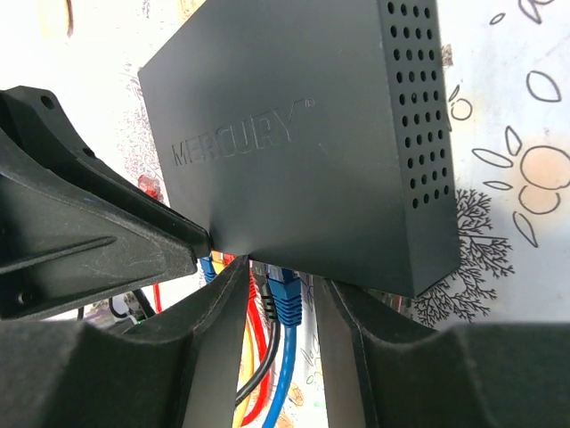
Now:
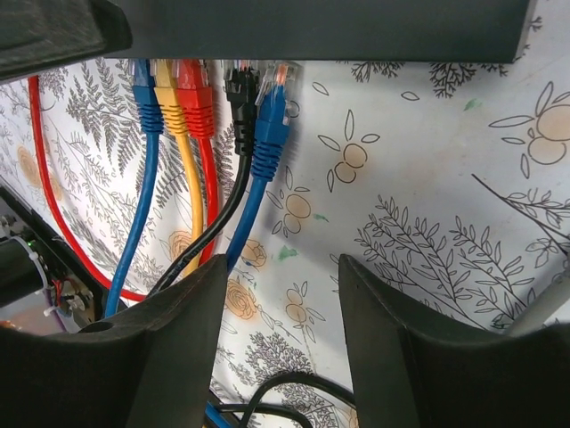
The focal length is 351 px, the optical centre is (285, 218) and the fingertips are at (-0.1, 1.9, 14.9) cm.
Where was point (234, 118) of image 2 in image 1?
[261, 294]
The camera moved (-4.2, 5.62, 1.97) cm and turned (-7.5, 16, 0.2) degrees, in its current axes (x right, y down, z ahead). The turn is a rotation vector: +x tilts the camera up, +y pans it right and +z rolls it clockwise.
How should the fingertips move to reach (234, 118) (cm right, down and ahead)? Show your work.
Match in image 1: (261, 294)
Lens distortion: small
Corrected for the turn = (261, 294) rotated by (7.5, -16, -0.2) degrees = (159, 250)
Shift in y = 250 - 118 = 132 px
Pixels from centre = 250 - 218 = 32 px
Depth = (focal length · move down - pixels from centre · move ahead) / shift = (351 · 5.62 - 32 · 1.97) / 132 = (1972.62 - 63.04) / 132 = 1909.58 / 132 = 14.5 cm
Right of the camera = (x - centre x) · depth / focal length = (234 - 285) · 14.5 / 351 = -2.1 cm
Down from the camera = (y - centre y) · depth / focal length = (118 - 218) · 14.5 / 351 = -4.1 cm
From the fingertips = (right, down, depth) - fingertips = (-2.1, -4.1, 14.5) - (-0.1, 1.9, 14.9) = (-2.0, -6.0, -0.4) cm
Would the fingertips close on that exact spot? no
